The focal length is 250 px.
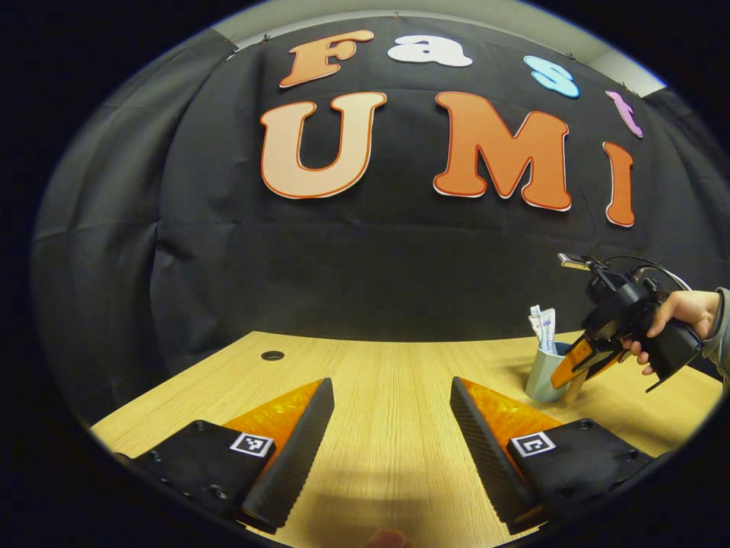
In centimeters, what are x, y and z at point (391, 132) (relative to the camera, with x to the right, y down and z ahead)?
(5.1, -37.3, 47.6)

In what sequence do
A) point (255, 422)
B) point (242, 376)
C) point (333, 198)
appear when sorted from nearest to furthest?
point (255, 422), point (242, 376), point (333, 198)

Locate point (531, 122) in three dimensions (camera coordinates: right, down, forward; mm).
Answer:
(418, -466, 405)

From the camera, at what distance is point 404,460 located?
8.71 inches

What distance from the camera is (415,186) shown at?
50.5 centimetres

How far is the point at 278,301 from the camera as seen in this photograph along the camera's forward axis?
2.027 feet

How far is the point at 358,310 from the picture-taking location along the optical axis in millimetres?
601

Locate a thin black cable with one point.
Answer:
(654, 265)

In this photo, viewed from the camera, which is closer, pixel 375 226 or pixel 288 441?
pixel 288 441

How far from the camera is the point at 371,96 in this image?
44.9 centimetres

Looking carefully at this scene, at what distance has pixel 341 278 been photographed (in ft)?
1.91

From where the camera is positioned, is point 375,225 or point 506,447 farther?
point 375,225

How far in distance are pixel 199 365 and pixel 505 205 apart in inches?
33.34

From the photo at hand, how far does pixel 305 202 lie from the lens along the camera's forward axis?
54.8 centimetres

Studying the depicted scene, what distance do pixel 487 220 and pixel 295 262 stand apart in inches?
18.78

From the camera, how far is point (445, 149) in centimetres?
47.0

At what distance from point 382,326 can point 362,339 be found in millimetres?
71

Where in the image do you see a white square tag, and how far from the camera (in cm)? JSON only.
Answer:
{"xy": [252, 444], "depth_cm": 6.1}

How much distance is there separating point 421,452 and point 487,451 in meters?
0.26
